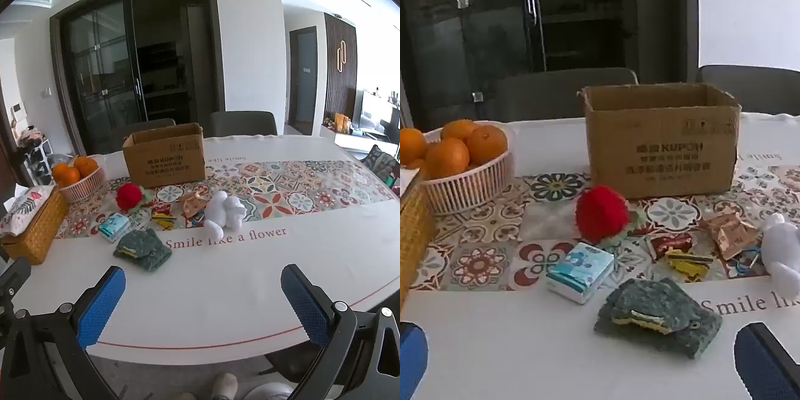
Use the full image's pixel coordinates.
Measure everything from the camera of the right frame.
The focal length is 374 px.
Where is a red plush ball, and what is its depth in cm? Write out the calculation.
Position in the image: (602, 212)
Edges: (576, 224), (624, 202)
Span in the image = √((624 - 576)² + (224 - 202)²) = 53 px
True span ≈ 7.1 cm
Distance from the camera = focal length × true span / span in the image = 374 × 7.1 / 53 = 50.1 cm
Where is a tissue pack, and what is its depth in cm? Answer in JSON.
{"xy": [580, 272], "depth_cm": 43.0}
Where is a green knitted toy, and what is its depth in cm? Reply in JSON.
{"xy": [658, 318], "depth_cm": 35.8}
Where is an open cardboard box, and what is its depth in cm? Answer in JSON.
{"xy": [661, 139], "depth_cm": 52.7}
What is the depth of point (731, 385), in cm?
31.8
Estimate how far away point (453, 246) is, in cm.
53.2
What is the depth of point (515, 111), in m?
0.933
